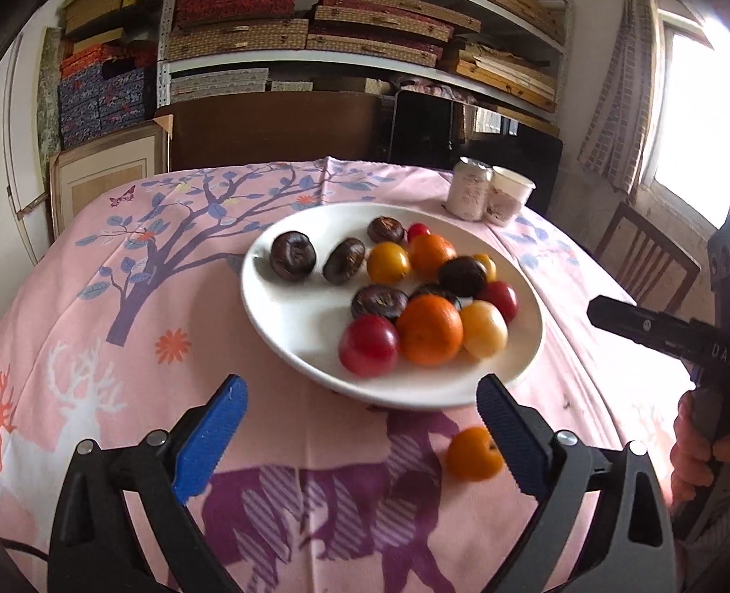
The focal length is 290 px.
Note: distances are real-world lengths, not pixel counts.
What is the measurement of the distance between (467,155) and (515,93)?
1.476 ft

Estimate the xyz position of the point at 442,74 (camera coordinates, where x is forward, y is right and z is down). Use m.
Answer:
(0.940, 0.334, -0.947)

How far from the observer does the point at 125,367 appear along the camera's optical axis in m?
0.156

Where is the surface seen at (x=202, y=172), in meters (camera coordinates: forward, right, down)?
(0.448, -0.305, -0.235)

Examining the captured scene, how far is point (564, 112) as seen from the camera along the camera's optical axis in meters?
1.060

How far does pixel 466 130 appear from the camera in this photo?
3.323 ft

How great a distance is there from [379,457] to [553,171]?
5.321 ft

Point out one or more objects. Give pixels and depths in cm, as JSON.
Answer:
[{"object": "white plate", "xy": [290, 318], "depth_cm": 21.1}, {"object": "pink patterned cloth", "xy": [129, 365], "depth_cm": 15.9}]

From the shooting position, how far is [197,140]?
2.768ft

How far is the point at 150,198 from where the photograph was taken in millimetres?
360

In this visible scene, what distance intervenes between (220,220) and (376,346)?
28.2 cm

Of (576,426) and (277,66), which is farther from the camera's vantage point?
(277,66)

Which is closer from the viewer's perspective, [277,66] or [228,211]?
[228,211]

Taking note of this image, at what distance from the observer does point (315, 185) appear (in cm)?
42.9

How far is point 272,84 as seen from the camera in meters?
0.858

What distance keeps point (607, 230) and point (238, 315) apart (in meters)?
0.972

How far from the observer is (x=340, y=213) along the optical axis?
1.022 ft

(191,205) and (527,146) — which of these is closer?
(191,205)
